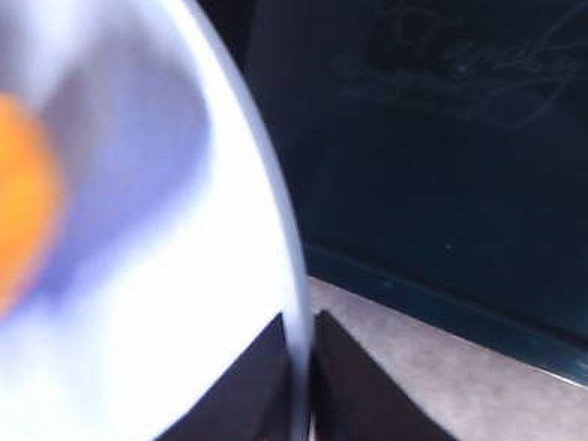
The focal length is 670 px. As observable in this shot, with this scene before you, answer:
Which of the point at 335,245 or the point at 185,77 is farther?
the point at 335,245

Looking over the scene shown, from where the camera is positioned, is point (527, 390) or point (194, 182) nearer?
point (194, 182)

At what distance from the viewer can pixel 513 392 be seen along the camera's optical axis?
0.206 meters

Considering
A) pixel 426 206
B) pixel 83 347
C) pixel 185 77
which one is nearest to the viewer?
pixel 185 77

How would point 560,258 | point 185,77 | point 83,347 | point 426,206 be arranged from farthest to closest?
1. point 426,206
2. point 560,258
3. point 83,347
4. point 185,77

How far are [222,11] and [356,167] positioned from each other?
0.093 metres

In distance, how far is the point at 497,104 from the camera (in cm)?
20.6

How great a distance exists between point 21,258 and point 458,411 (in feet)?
0.463

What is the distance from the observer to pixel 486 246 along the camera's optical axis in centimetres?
20.7

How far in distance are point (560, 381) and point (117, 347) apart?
125 millimetres

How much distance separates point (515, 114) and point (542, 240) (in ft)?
0.126

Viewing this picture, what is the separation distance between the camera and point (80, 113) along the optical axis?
150 millimetres

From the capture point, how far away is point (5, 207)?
12.9 cm

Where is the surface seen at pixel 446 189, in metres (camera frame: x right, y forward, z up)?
(0.049, 0.215, 0.010)

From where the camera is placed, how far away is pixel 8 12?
15.0 cm

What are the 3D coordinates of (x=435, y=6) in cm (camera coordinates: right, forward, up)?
(4.7, 21.8, 7.0)

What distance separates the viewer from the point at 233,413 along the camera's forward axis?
3.42 inches

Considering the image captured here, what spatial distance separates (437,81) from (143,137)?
11.2cm

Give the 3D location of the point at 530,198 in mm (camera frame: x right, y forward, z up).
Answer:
(70, 200, 6)

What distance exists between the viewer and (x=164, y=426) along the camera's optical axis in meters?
0.147

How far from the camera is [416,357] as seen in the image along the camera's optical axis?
0.224m

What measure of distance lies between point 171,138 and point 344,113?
111 mm

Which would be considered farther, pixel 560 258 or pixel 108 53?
pixel 560 258
